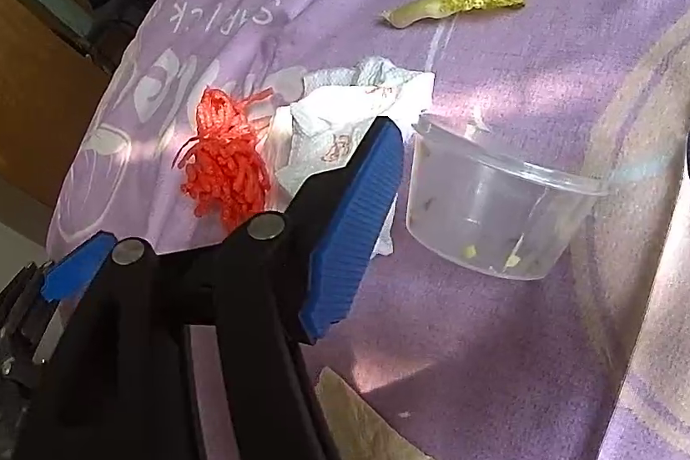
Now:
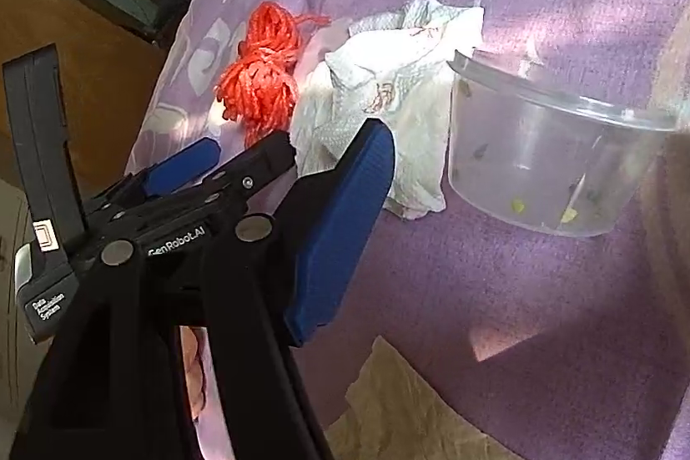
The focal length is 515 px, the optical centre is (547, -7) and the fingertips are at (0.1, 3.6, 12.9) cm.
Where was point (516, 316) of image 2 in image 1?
[457, 351]
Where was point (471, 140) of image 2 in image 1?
[424, 192]
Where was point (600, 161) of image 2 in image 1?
[539, 218]
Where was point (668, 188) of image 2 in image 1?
[597, 243]
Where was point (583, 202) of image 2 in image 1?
[524, 251]
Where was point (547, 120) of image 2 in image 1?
[493, 179]
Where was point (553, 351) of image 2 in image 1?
[491, 383]
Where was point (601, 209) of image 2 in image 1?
[538, 259]
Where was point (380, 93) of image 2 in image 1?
[337, 144]
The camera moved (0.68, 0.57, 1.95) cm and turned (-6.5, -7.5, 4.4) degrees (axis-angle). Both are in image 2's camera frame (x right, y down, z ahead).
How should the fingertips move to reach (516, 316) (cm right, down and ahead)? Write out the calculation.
Same point in image 1: (457, 351)
Lens distortion: too large to triangulate
Depth by eye ≈ 12.2 cm
Right of the camera ≈ -0.9 cm
Down from the camera ≈ 8.9 cm
Offset = (right, down, depth) - fingertips = (-0.9, 8.9, 12.2) - (0.1, 3.6, 12.9) = (-1.0, 5.3, -0.7) cm
If I closed now, would that point be between the fingertips? no
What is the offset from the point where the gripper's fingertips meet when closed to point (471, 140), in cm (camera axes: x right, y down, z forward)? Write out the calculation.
Same point in image 1: (424, 192)
Lens distortion: too large to triangulate
Depth by eye ≈ 11.9 cm
Right of the camera = (x - centre x) * depth / focal length = (471 - 547) * 11.9 / 515 = -1.8 cm
Down from the camera = (y - centre y) * depth / focal length = (140 - (-7)) * 11.9 / 515 = 3.4 cm
Offset = (right, down, depth) - fingertips = (-1.8, 3.4, 11.9) - (0.1, 3.6, 12.9) = (-1.9, -0.2, -1.0) cm
If I closed now, would that point be between the fingertips? yes
